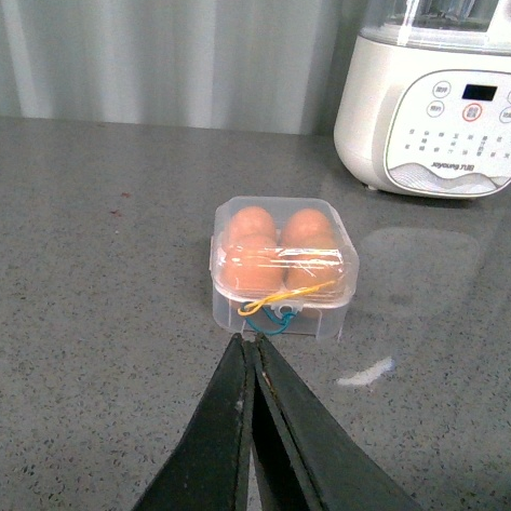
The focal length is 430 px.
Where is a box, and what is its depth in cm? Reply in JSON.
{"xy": [284, 257], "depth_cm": 28.6}
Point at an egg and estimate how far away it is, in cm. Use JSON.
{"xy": [308, 224], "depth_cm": 31.9}
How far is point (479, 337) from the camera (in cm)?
31.1
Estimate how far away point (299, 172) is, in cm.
57.9
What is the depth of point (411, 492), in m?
0.210
